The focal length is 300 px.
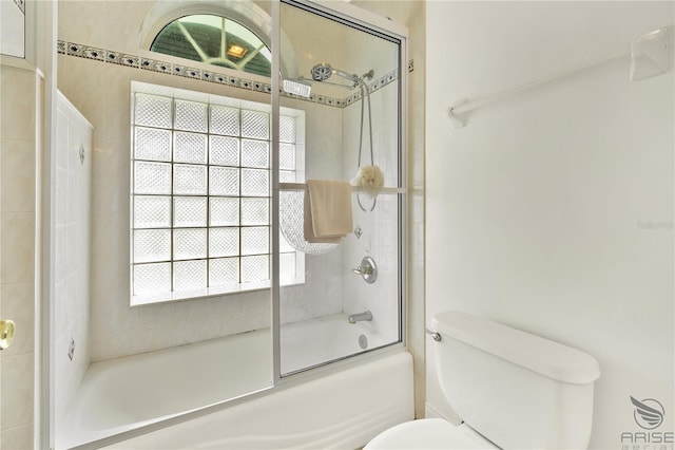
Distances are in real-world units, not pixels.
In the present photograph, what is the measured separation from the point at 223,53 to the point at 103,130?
2.95 ft

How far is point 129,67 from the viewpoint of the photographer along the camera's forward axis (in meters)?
1.67

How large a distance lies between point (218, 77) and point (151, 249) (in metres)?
1.16

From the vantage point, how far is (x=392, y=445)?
3.10 ft

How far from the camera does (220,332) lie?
1.95 meters

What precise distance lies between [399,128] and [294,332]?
115cm

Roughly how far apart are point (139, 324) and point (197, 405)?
0.56 m

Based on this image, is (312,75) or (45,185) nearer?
(45,185)

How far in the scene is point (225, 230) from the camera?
2059 mm

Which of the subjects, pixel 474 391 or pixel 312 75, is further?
pixel 312 75

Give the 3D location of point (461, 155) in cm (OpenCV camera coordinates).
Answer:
(54, -30, 131)

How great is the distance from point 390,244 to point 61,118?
4.93 feet

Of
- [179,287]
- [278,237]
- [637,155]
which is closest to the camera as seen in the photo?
[637,155]

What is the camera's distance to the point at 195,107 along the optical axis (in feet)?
6.26

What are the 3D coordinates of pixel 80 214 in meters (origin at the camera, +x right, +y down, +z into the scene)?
(-1.23, -0.05, 1.44)

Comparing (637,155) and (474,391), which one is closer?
(637,155)

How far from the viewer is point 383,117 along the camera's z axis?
1546 millimetres

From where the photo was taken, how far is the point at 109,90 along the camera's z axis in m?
1.62

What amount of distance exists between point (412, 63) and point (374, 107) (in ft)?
1.09

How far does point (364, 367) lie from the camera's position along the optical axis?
1431mm

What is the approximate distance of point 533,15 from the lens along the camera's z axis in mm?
1030

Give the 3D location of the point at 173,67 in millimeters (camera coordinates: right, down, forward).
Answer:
(-977, -939, 1787)

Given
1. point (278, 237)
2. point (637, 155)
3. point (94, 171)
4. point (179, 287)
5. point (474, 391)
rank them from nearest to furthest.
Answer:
1. point (637, 155)
2. point (474, 391)
3. point (278, 237)
4. point (94, 171)
5. point (179, 287)
